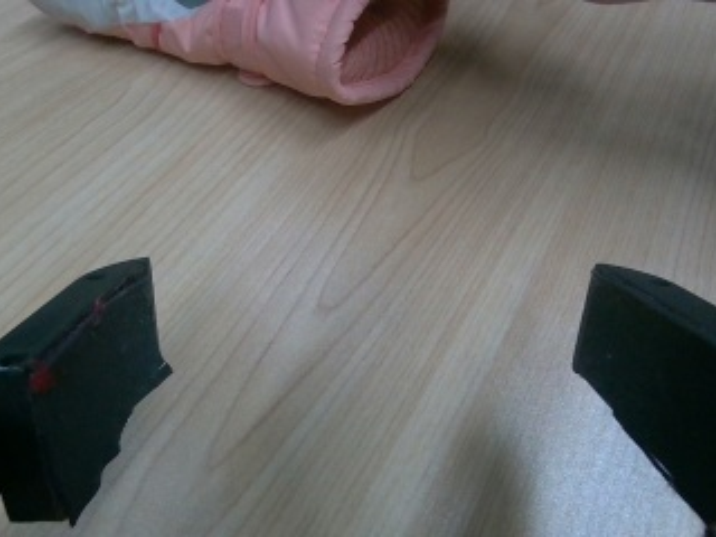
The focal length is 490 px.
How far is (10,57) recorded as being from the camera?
0.709 feet

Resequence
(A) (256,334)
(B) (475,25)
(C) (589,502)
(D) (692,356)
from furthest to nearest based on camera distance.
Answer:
(B) (475,25) → (A) (256,334) → (C) (589,502) → (D) (692,356)

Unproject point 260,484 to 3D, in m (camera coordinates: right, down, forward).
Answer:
(-0.023, 0.051, 0.113)

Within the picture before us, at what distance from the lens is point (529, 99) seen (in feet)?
0.624

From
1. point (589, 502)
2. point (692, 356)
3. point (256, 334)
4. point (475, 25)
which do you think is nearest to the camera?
point (692, 356)

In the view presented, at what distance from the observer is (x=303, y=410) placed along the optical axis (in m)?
0.123

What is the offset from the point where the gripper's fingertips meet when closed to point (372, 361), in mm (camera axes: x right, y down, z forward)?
(3, 17, 16)

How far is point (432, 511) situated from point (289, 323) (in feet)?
0.195

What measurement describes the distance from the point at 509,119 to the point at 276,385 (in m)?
0.129

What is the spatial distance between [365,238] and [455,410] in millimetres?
59

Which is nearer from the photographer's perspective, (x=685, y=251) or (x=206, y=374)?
(x=206, y=374)

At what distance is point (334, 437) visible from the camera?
119 mm

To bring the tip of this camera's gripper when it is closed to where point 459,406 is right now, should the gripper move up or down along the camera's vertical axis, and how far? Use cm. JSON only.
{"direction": "down", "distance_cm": 2.7}

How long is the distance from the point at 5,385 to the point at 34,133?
16.8 cm

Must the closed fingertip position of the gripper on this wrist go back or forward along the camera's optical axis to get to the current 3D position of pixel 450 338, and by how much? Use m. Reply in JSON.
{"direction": "forward", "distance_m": 0.020}

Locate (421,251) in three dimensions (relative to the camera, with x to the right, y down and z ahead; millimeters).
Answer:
(19, -5, 150)

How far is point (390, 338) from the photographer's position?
0.134 metres

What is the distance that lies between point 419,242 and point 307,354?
0.163 feet

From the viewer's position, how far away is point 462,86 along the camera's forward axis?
0.195 meters

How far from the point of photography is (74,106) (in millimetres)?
194

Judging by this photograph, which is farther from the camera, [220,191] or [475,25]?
[475,25]

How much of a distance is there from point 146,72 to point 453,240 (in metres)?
0.153

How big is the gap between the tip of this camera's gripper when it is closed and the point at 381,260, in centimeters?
3.6

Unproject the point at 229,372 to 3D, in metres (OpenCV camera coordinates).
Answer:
(-0.035, 0.028, 0.129)

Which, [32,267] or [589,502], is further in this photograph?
[32,267]

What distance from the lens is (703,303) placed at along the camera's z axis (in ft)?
0.252

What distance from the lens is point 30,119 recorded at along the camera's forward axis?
0.190m
